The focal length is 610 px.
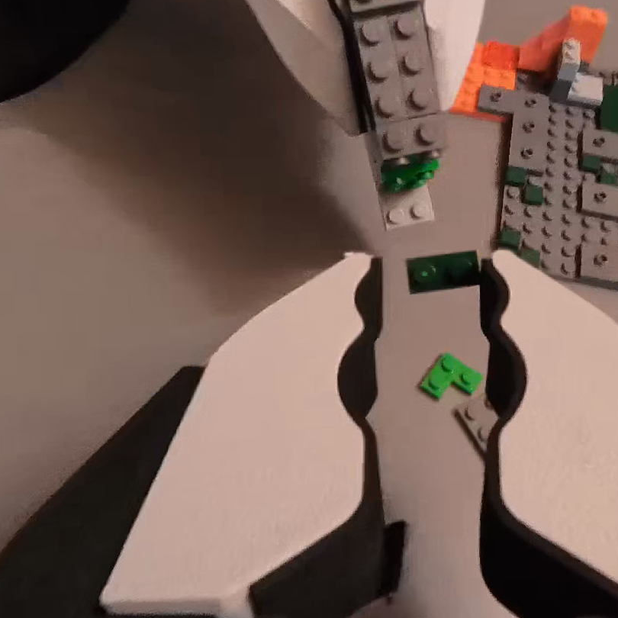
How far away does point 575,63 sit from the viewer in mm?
250

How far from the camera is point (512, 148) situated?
0.822ft

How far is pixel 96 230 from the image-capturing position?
245 mm

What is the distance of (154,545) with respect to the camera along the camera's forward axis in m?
0.073

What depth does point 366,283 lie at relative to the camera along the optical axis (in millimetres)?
116

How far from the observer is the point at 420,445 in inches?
7.79
